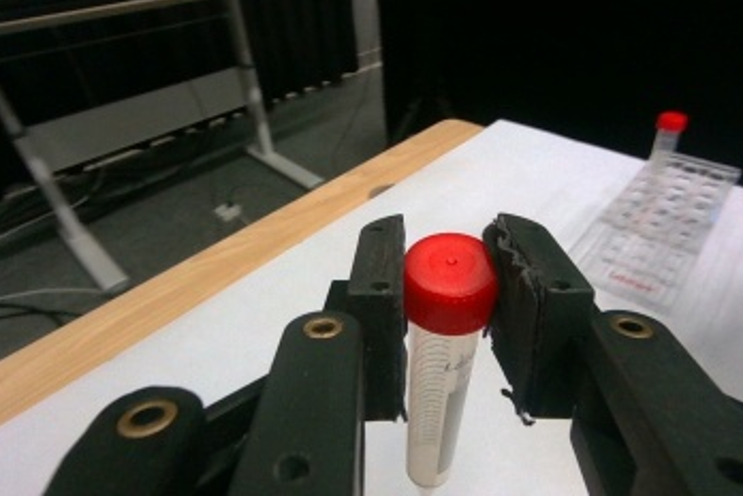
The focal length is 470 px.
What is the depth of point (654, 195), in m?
0.421
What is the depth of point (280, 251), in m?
0.515
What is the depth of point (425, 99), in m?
1.616
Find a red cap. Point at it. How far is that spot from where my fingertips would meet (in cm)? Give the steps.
Where the fingertips would meet: pixel (445, 271), depth ≈ 11.4 cm
Red cap: pixel (451, 279), depth ≈ 8.7 cm
Ahead = object depth − fingertip depth = 8.7 − 11.4 = -2.7 cm
Right of the fingertips ≈ -0.1 cm
Down from the fingertips ≈ 0.0 cm
Distance = √(ahead² + right² + down²) = √((-2.7)² + (-0.1)² + 0.0²) = 2.7 cm
